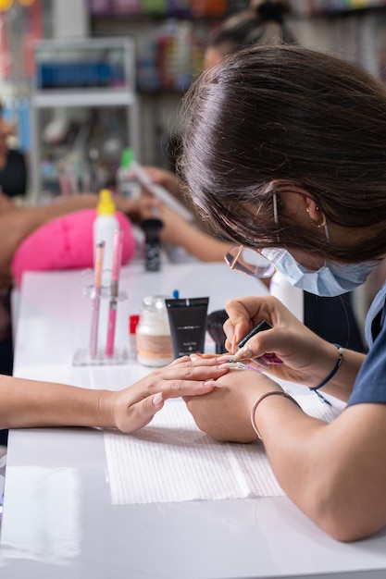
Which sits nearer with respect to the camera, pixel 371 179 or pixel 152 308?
pixel 371 179

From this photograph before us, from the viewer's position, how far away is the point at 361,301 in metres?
1.67

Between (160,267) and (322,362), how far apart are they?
3.57 ft

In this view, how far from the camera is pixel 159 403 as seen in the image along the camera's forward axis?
3.54ft

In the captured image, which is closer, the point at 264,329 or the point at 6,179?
the point at 264,329

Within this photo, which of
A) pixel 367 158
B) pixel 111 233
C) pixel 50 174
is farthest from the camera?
pixel 50 174

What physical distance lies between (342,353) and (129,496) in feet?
1.48

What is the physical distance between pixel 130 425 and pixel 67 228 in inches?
48.6

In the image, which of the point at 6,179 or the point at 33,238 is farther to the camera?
the point at 6,179

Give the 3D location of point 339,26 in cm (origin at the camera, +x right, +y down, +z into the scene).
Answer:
(83, -150, 467)

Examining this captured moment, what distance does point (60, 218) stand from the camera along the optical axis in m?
2.33

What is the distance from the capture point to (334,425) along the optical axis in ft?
2.87

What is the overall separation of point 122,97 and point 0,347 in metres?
2.22

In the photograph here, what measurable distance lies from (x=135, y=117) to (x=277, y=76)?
3.34 m

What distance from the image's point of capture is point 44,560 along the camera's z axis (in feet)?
2.68

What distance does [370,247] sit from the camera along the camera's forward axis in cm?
97

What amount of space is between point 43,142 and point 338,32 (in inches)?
71.6

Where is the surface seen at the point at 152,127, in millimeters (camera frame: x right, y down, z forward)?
(-266, -1062, 5359)

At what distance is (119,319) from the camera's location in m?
1.69

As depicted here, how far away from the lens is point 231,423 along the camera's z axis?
41.9 inches

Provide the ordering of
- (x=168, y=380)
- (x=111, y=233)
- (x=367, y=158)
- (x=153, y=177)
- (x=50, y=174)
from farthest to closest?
(x=50, y=174), (x=153, y=177), (x=111, y=233), (x=168, y=380), (x=367, y=158)

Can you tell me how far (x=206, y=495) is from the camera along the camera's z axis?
0.96 meters

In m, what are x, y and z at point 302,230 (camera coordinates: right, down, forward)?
(0.13, -0.07, 0.97)
